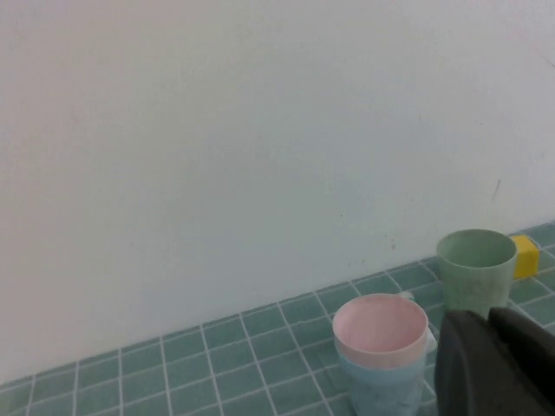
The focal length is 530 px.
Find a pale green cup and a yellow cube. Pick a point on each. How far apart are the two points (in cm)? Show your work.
Pale green cup: at (477, 259), depth ≈ 58.9 cm
Yellow cube: at (529, 253), depth ≈ 62.4 cm
Offset in the image plane ≈ 7.3 cm
Depth offset = 62.4 - 58.9 = 3.5 cm
Total distance = √(offset in the image plane² + depth offset²) = √(7.3² + 3.5²) = 8.1 cm
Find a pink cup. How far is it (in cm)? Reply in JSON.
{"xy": [380, 329], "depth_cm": 47.8}
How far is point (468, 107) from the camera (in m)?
0.628
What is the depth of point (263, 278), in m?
0.654
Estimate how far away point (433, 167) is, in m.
0.650
